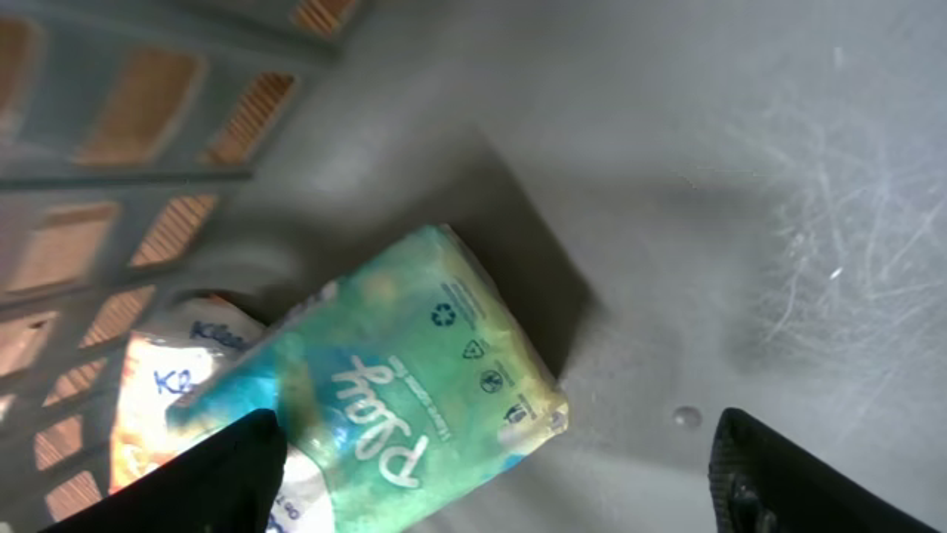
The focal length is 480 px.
side shift to align with the pale green plastic wipes pack at <400, 376>: Left 1.4 centimetres
range to the pale green plastic wipes pack at <400, 376>: 9.6 centimetres
